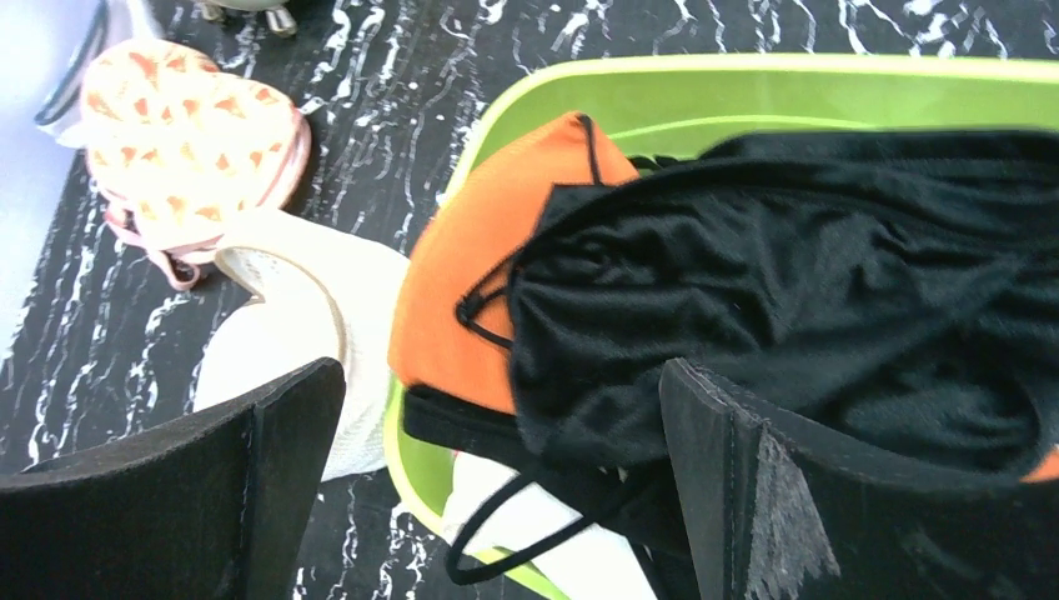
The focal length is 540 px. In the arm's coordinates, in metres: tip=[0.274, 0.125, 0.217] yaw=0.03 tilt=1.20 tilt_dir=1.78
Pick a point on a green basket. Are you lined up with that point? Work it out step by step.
Green basket: pixel (671, 103)
Where the gripper would land if it went straight down: (570, 391)
Error right in the image ≈ 0.038 m
Error up in the image ≈ 0.172 m
Image right, in the arm's axes = (cos(yaw), sin(yaw)) = (cos(0.03), sin(0.03)) = (1.000, 0.030)
Image up, in the arm's axes = (-sin(yaw), cos(yaw)) = (-0.030, 1.000)
Move = error right * image right + error up * image up = 0.038 * (1.000, 0.030) + 0.172 * (-0.030, 1.000) = (0.033, 0.173) m
Goal = tip + move = (0.274, 0.125) + (0.033, 0.173) = (0.307, 0.298) m
Distance to move = sqrt(0.033^2 + 0.173^2) = 0.176 m
Lined up (within 0.02 m)? 0.176 >= 0.02, so no
